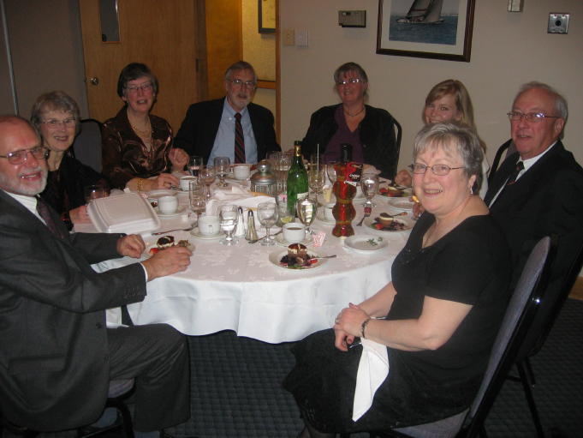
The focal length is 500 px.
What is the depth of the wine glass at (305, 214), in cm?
205.5
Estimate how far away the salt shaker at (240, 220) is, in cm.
210.9
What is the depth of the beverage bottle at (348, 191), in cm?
212.3
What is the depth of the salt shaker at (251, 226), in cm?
207.2
